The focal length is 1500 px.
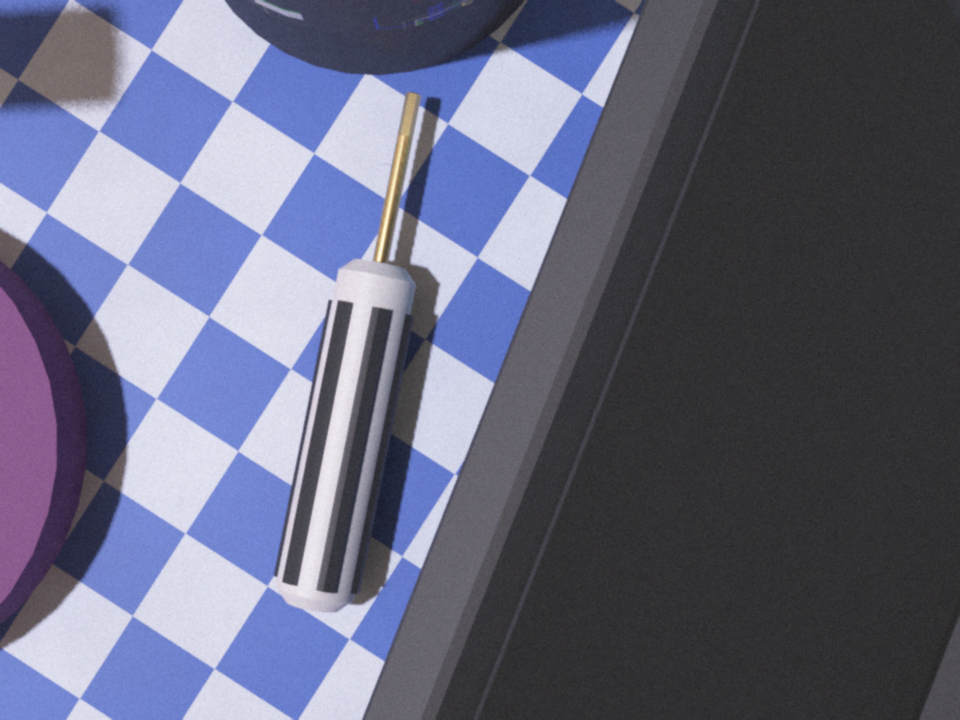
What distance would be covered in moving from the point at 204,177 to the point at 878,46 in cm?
19.6

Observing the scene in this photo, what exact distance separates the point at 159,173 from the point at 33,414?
0.065m

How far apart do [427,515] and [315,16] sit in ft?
0.384

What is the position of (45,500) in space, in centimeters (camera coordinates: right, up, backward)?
(-9.4, -3.0, -32.5)

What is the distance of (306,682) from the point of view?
1.139 feet

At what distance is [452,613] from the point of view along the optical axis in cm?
15.2

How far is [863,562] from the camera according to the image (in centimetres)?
25.8

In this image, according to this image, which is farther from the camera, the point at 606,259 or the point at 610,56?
the point at 610,56

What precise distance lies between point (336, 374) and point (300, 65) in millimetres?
75

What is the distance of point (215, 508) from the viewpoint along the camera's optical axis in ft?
1.143

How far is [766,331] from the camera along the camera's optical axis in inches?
7.48

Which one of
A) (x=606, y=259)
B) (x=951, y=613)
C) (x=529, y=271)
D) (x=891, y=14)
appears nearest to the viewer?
(x=606, y=259)

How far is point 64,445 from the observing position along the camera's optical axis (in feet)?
1.086

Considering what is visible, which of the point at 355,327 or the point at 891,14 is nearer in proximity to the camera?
the point at 891,14

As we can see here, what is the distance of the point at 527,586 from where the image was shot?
159 mm

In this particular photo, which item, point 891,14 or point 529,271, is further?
point 529,271

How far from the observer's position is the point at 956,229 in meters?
0.242

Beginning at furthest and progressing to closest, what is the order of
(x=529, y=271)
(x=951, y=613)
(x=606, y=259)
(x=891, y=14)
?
(x=529, y=271)
(x=951, y=613)
(x=891, y=14)
(x=606, y=259)

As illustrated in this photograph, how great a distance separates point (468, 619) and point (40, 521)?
0.645ft

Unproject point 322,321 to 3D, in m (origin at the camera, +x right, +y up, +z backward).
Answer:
(-0.037, 0.009, -0.349)

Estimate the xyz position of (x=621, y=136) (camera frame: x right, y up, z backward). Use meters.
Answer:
(0.015, 0.023, -0.154)

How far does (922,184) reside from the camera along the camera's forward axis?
221 millimetres

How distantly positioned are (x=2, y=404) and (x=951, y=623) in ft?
0.696
